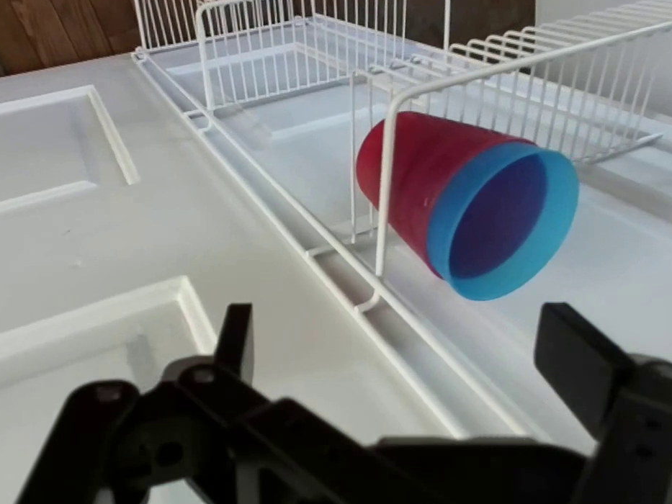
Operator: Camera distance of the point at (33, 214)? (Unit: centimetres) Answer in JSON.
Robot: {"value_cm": 44.5}
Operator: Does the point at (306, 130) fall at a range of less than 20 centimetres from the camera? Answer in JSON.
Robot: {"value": false}
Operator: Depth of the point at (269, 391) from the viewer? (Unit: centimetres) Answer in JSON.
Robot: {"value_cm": 26.0}
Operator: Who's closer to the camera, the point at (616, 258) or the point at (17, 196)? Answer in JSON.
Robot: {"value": "point at (616, 258)"}
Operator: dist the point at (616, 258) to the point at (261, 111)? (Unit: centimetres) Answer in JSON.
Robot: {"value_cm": 40.8}
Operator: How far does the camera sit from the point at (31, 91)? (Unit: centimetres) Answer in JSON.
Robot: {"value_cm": 75.5}
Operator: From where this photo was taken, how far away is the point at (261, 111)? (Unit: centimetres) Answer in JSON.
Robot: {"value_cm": 60.7}
